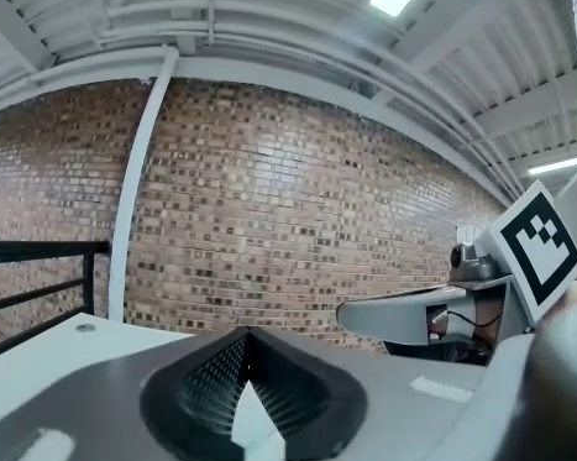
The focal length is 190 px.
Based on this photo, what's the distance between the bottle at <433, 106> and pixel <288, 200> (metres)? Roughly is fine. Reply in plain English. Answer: I can't spot any bottle.
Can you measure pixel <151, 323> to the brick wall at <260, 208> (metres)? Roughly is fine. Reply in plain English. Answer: I get 1.1m.
